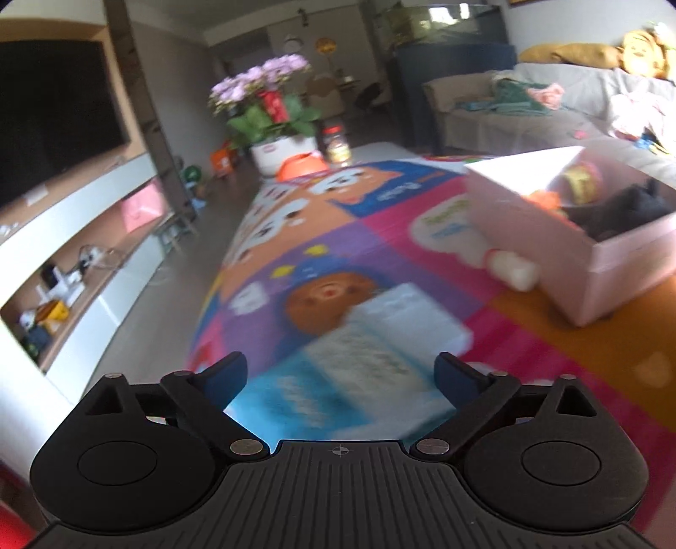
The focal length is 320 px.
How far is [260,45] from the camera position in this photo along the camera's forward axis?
13.964 ft

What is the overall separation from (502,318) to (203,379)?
0.676ft

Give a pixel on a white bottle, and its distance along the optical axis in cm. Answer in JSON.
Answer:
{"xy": [513, 270], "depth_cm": 22.5}

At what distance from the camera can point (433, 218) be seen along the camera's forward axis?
0.360m

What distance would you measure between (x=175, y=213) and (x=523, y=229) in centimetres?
236.9

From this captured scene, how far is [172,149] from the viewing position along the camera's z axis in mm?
2561

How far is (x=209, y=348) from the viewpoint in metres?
0.276

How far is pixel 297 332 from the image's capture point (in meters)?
0.250

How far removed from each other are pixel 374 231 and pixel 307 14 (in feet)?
17.832

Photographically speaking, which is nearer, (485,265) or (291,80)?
(485,265)

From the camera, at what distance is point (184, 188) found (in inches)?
98.59

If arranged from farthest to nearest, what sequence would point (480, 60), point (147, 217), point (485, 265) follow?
point (147, 217) > point (480, 60) > point (485, 265)

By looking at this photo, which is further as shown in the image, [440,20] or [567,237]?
[440,20]

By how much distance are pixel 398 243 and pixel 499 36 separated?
2.529 meters

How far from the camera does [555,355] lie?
17.2 cm

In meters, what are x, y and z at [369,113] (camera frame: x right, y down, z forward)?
(0.385, -2.079, 3.591)

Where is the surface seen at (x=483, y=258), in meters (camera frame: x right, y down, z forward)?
(0.139, -0.019, 0.279)

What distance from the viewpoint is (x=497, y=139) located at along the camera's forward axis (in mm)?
1228

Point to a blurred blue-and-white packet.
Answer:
(359, 363)
